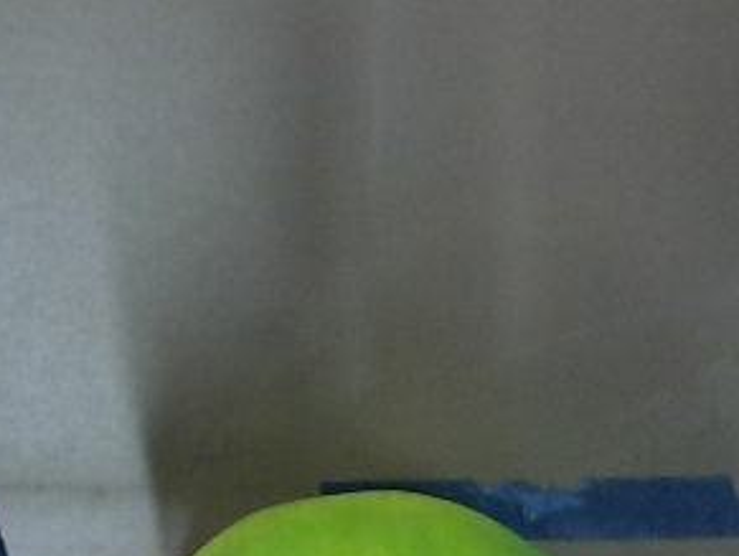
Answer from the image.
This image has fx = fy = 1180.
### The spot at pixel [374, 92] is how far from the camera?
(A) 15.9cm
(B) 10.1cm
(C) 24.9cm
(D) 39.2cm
(A) 15.9cm

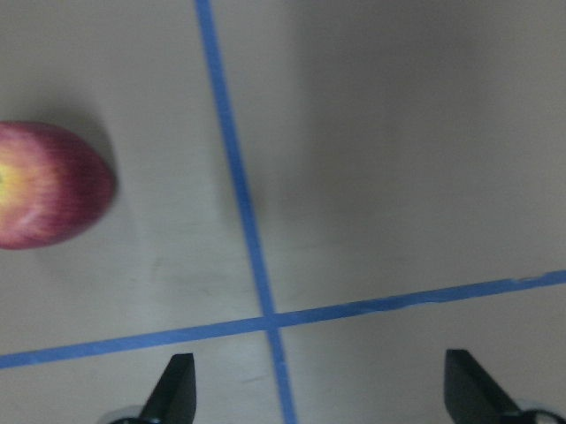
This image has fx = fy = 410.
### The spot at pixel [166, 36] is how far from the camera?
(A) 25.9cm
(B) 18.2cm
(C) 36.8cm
(A) 25.9cm

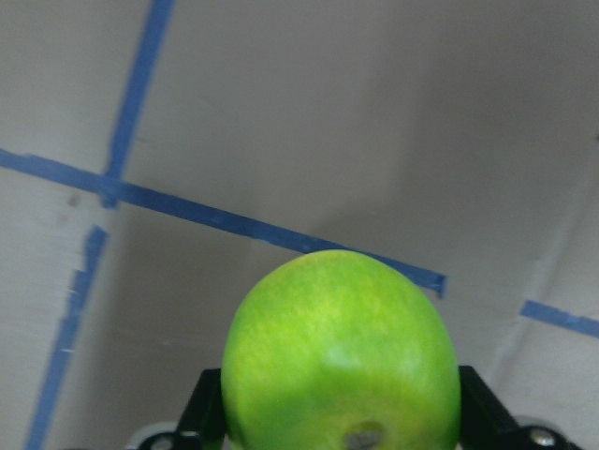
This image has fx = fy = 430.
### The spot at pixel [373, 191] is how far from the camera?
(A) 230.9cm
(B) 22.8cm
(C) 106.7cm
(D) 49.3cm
(B) 22.8cm

